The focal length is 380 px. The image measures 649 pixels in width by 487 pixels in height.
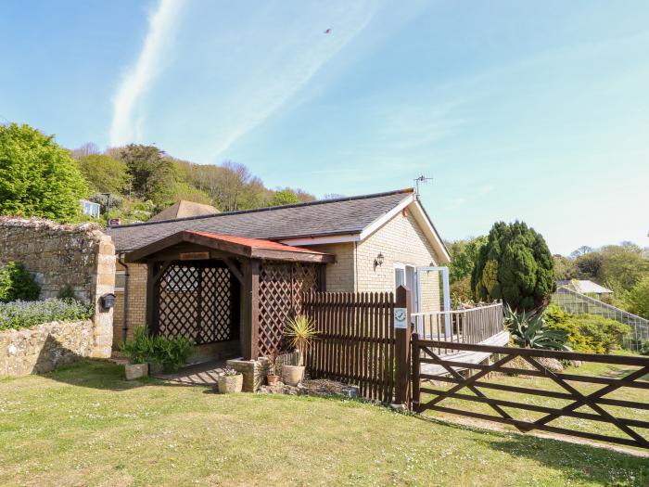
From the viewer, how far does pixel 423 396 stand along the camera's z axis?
8789 mm

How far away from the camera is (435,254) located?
1694cm

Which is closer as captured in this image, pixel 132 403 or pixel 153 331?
pixel 132 403

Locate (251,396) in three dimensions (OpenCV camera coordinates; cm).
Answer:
(-135, 284, 705)

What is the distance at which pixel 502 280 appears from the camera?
59.8 feet

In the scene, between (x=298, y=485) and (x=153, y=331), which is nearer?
(x=298, y=485)

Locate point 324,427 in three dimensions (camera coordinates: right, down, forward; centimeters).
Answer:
(1, 268, 555)

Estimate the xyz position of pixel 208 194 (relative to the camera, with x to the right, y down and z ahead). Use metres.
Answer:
(-17.98, -7.59, 58.78)

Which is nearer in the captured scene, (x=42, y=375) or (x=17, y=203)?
(x=42, y=375)

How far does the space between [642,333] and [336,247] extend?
21042mm

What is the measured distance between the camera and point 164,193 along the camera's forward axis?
50.8 meters

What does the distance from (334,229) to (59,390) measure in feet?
24.0

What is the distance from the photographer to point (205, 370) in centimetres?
949

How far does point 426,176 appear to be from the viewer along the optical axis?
801 inches

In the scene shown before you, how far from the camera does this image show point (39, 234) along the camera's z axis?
12.5 metres

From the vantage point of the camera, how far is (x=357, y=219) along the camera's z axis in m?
11.6

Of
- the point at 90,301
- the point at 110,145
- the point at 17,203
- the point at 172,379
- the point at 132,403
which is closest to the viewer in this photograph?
the point at 132,403

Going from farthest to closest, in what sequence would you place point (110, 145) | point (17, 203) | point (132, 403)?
point (110, 145) > point (17, 203) > point (132, 403)

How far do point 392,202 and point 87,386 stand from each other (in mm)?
9912

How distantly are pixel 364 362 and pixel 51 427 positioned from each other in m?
5.21

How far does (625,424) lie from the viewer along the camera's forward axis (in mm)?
4953

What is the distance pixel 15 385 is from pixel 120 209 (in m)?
39.2

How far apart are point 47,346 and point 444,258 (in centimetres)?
1476
